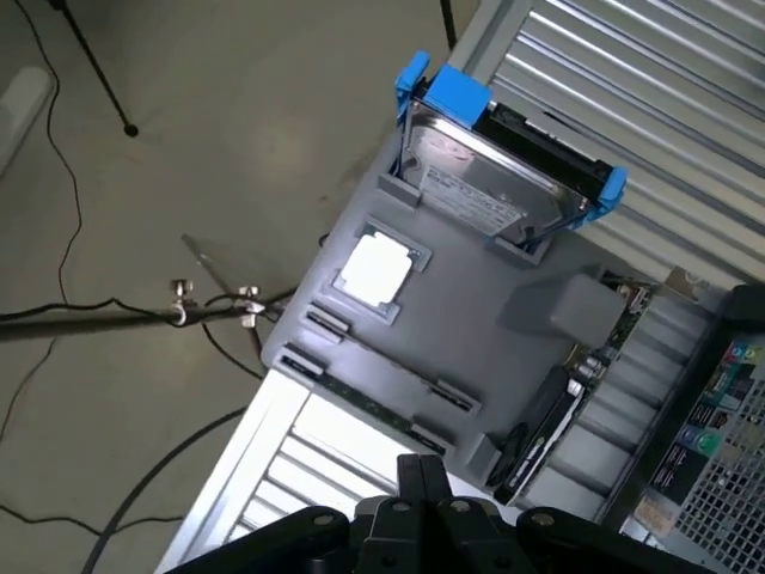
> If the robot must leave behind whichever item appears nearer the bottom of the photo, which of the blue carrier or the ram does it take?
the blue carrier
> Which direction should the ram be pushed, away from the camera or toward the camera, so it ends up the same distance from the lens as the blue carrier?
toward the camera
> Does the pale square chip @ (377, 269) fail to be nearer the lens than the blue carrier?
yes
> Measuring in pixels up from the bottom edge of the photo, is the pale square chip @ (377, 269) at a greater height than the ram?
yes
